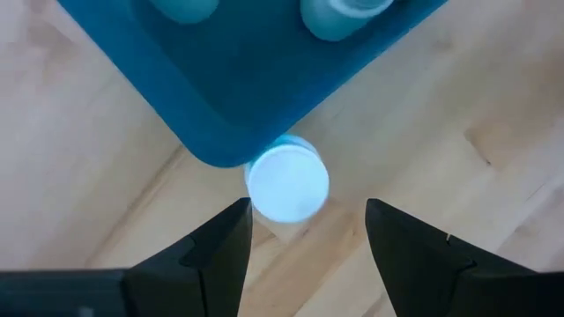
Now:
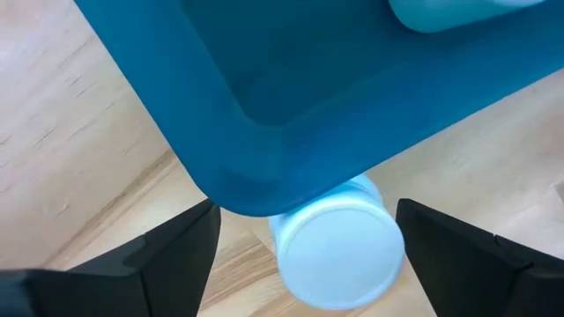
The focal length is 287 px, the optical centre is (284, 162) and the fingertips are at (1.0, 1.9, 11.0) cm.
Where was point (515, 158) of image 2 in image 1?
[425, 116]
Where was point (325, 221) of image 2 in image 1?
[274, 161]
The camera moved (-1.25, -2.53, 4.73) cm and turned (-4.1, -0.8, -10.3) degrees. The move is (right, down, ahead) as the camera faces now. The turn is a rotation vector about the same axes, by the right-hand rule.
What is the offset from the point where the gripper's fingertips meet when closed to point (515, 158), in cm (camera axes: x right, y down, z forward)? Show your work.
Match in image 1: (425, 116)
Lens distortion: small
Corrected for the turn = (425, 116) rotated by (4.1, 0.8, 10.3) degrees = (440, 121)
Parallax in x = 440 − 515 = -75 px
Pixels from centre = 440 − 284 = 156 px
Depth = (focal length × move right − pixels from centre × move ahead) / parallax = (287 × (-1.25) − 156 × 4.73) / (-75) = (-358.75 − 737.88) / (-75) = -1096.63 / (-75) = 14.6 cm
Right of the camera ≈ 11.9 cm
Down from the camera ≈ -0.3 cm
Offset = (right, down, depth) − fingertips = (11.9, -0.3, 14.6) − (1.0, 1.9, 11.0) = (10.9, -2.2, 3.6) cm
Between the fingers? no
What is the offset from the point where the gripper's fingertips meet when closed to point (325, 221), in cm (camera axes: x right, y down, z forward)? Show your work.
Match in image 1: (274, 161)
Lens distortion: small
Corrected for the turn = (274, 161) rotated by (4.1, 0.8, 10.3) degrees = (280, 139)
Parallax in y = 139 − 221 = -82 px
Pixels from centre = 139 − 162 = -23 px
Depth = (focal length × move down − pixels from centre × move ahead) / parallax = (287 × (-2.53) − (-23) × 4.73) / (-82) = (-726.11 − (-108.79)) / (-82) = -617.32 / (-82) = 7.5 cm
Right of the camera = (x − centre x) × depth / focal length = (325 − 284) × 7.5 / 287 = 1.1 cm
Down from the camera = (y − centre y) × depth / focal length = (221 − 162) × 7.5 / 287 = 1.5 cm
Offset = (right, down, depth) − fingertips = (1.1, 1.5, 7.5) − (1.0, 1.9, 11.0) = (0.1, -0.4, -3.5) cm
Between the fingers? maybe
